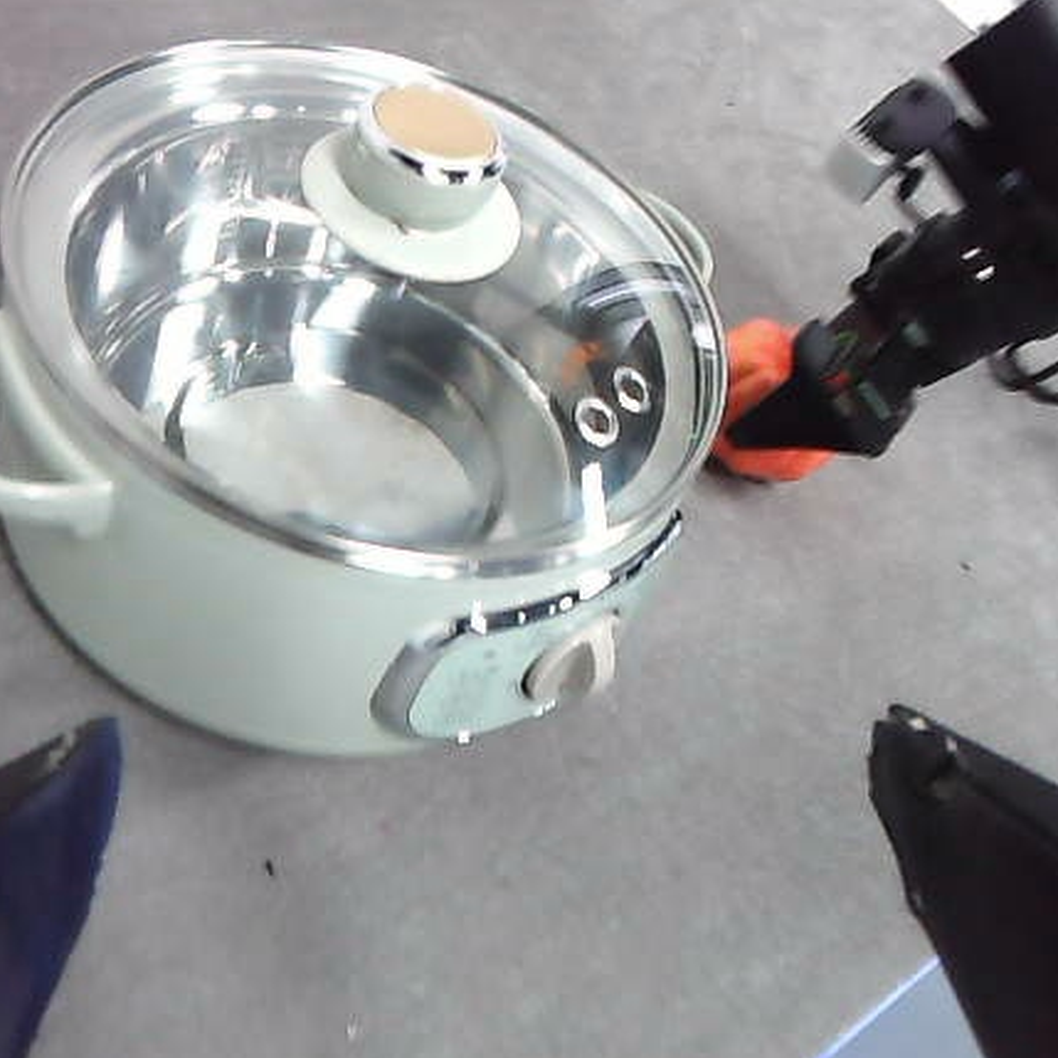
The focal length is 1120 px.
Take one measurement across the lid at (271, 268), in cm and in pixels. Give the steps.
True span ≈ 23.5 cm
Edges: (18, 162), (704, 451)
Apparent span = sqrt((704 - 18)^2 + (451 - 162)^2) = 744 px
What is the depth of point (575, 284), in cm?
44.7
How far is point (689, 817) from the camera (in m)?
0.449
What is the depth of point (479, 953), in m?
0.392
